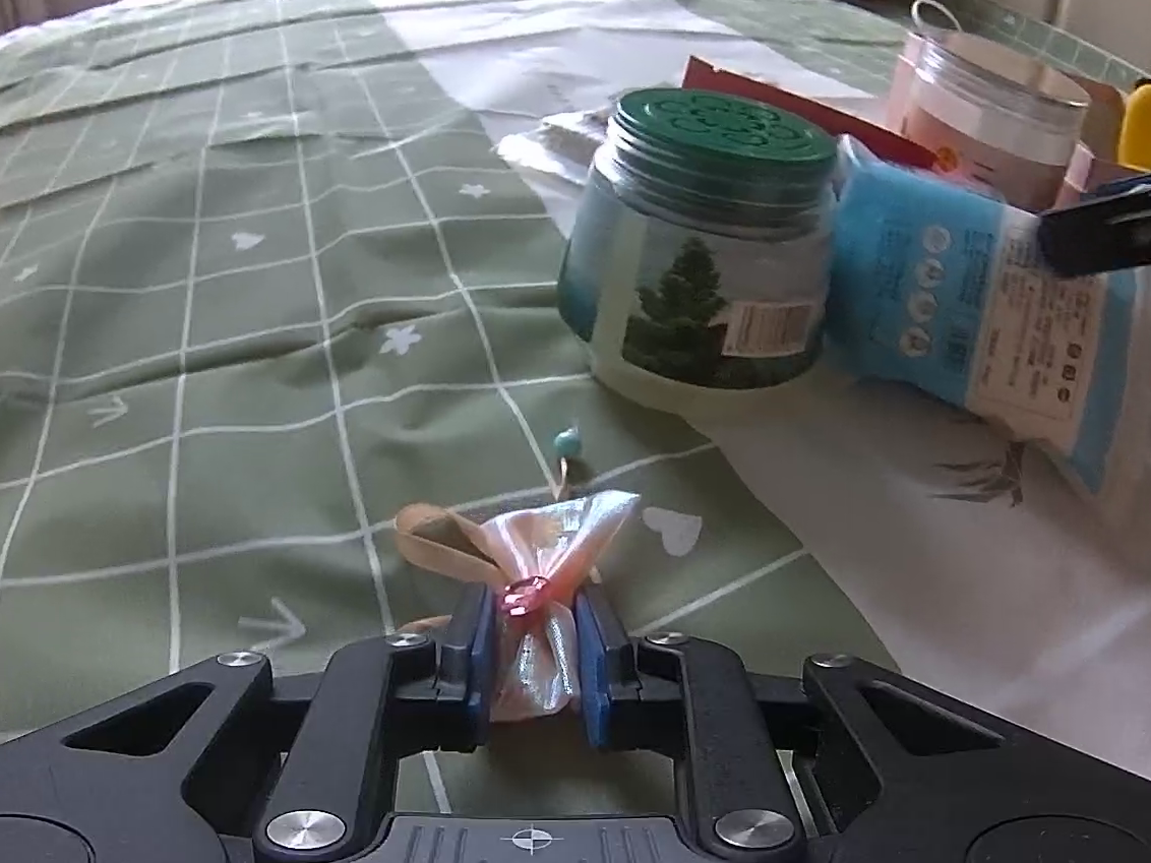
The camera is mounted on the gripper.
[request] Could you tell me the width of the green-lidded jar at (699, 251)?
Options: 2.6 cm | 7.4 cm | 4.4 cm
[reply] 7.4 cm
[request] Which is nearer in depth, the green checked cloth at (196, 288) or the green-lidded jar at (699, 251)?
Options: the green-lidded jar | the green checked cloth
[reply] the green-lidded jar
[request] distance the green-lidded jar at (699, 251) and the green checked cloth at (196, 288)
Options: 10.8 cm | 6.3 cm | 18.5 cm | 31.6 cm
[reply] 18.5 cm
